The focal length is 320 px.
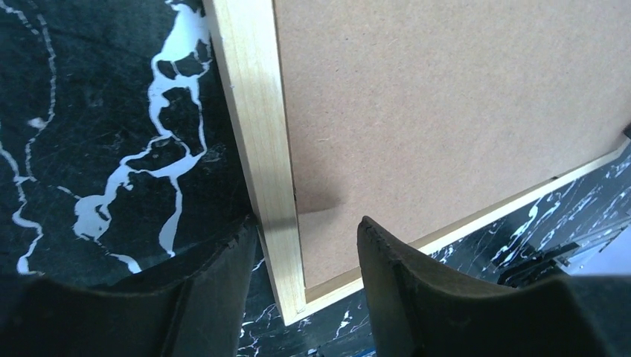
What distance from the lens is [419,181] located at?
18.2 cm

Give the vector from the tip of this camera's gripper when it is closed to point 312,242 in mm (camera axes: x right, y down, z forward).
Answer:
(4, 14, 20)

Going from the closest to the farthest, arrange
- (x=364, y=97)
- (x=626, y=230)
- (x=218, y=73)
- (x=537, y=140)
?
(x=218, y=73), (x=364, y=97), (x=537, y=140), (x=626, y=230)

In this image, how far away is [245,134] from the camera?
0.110m

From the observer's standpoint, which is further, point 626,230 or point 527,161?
point 626,230

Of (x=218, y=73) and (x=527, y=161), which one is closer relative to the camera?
(x=218, y=73)

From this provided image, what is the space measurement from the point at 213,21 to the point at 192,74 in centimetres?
1.8

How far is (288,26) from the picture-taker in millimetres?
98

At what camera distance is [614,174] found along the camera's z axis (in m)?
0.375

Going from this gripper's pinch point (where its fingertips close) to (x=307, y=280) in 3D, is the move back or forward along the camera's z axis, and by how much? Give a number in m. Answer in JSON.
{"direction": "forward", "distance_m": 0.041}

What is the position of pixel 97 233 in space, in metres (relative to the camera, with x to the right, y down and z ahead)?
(-0.079, 0.019, 0.118)

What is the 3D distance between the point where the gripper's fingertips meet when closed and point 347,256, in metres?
0.060

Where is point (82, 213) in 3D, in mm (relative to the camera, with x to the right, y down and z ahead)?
(-79, 11, 110)

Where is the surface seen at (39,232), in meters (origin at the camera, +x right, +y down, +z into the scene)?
(-0.092, 0.017, 0.108)

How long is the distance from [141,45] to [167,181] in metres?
0.048

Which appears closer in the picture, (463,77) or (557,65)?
(463,77)

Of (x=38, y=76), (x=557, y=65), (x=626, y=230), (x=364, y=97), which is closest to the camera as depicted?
(x=38, y=76)

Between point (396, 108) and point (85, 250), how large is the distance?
0.136m

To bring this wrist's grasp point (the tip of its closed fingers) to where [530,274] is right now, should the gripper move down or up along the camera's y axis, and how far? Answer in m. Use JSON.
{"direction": "down", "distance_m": 0.116}

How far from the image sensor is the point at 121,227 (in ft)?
0.397

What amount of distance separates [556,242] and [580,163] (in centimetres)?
23.0

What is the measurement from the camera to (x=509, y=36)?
0.469ft

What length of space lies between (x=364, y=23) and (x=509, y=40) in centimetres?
8.2

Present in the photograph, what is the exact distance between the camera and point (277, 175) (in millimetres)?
127

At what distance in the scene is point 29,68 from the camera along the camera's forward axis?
0.081m

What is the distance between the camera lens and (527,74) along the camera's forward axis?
6.58 inches

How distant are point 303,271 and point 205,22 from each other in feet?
0.441
